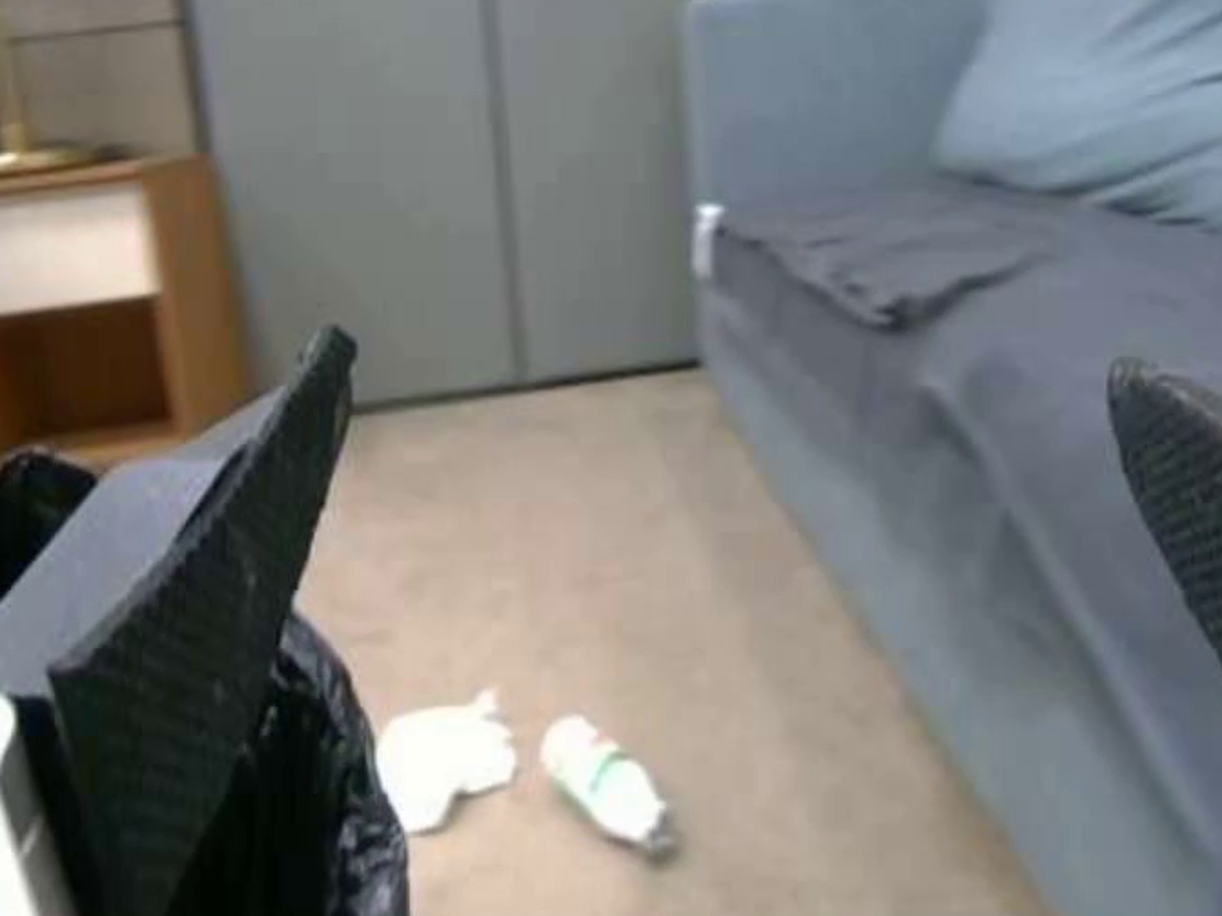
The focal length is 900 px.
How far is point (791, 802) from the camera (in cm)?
76.7
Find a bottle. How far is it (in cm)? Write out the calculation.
Position in the image: (585, 762)
Edge pixels: (549, 726), (673, 850)
Apparent size = sqrt((673 - 549)**2 + (850 - 726)**2) = 175 px
Physical size ~ 14.8 cm
Distance from the camera = focal length * physical size / apparent size = 900 * 14.8 / 175 = 76.1 cm
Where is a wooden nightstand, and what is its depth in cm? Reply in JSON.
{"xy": [75, 303], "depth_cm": 142.0}
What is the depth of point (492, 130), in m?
1.759
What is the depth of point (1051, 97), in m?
1.169
